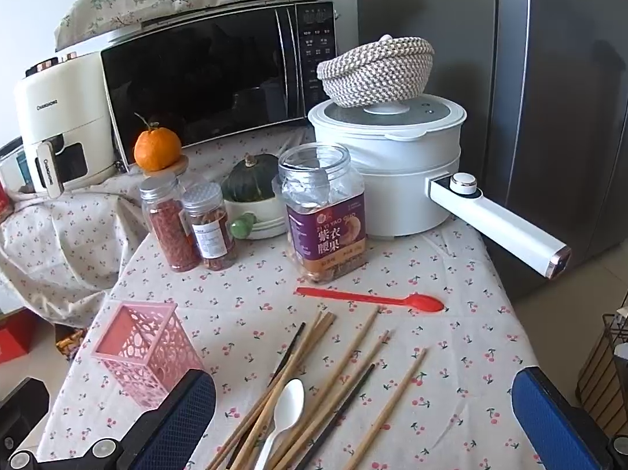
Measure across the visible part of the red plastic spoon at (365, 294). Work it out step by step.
Real size ~ 18.3 cm
Edge pixels: (303, 286), (444, 305)
Apparent size = sqrt((444 - 303)**2 + (305 - 286)**2) = 142 px
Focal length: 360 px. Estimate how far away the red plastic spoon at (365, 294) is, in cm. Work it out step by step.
Distance = focal length * real size / apparent size = 360 * 18.3 / 142 = 46.4 cm
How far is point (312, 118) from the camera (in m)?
0.474
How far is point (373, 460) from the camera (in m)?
0.287
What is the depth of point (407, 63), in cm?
42.0
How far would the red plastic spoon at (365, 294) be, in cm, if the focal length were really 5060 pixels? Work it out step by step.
Distance = focal length * real size / apparent size = 5060 * 18.3 / 142 = 652.1 cm
